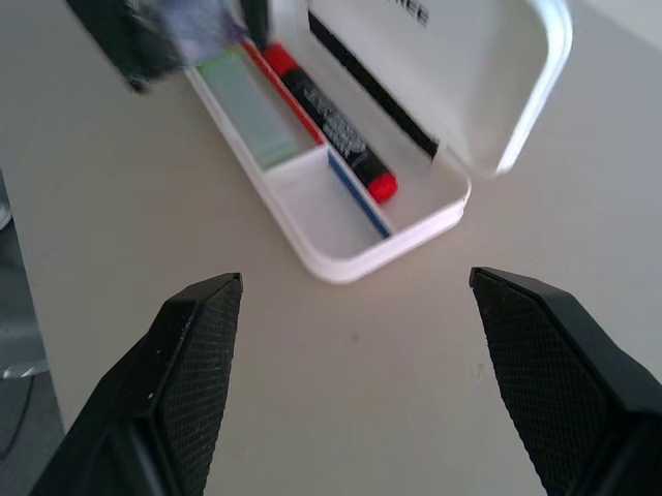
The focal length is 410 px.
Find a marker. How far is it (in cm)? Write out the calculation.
Position in the image: (364, 162)
Opposite edges: (321, 129), (341, 112)
Apparent size = sqrt((341 - 321)^2 + (129 - 112)^2) = 26 px
True size ≈ 1.4 cm
Depth = focal length * true size / apparent size = 410 * 1.4 / 26 = 22.1 cm
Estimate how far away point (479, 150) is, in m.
0.19
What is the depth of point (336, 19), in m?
0.24
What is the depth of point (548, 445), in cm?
6.9
